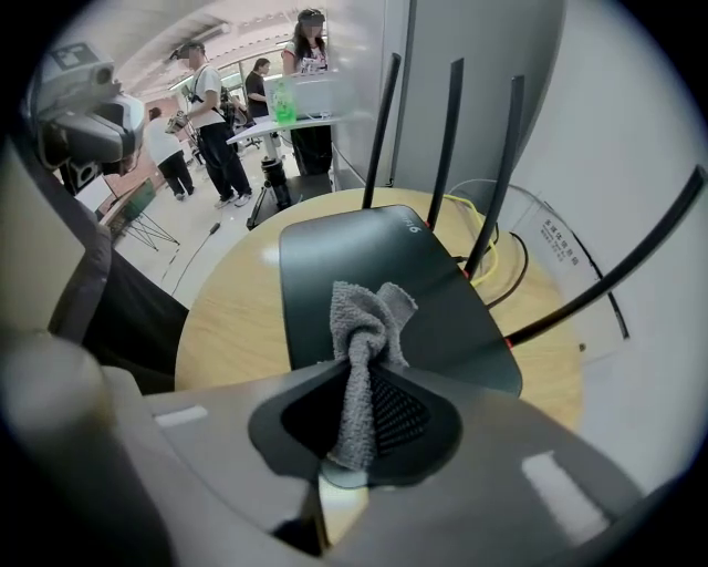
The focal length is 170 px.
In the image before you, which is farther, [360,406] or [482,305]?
[482,305]

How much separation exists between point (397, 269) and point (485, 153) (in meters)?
0.535

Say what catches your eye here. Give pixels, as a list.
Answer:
- yellow cable (492, 270)

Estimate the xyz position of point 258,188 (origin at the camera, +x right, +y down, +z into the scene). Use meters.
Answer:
(-1.153, -1.094, 1.694)

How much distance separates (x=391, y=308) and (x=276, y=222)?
0.240 metres

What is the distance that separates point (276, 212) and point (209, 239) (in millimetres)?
1232

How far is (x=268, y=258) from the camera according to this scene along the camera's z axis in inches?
8.40

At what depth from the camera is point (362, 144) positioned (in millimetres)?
347

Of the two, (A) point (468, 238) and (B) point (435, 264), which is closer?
(B) point (435, 264)

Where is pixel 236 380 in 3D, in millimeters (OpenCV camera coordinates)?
(-118, 100, 131)

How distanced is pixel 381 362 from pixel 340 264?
9.1cm

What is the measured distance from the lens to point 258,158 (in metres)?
2.244

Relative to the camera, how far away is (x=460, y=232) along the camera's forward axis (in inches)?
9.56

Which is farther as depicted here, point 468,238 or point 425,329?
point 468,238

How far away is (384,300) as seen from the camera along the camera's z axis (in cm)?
11.8

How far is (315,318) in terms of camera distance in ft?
0.411

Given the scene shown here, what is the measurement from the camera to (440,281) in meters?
0.141

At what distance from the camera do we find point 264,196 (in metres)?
0.730
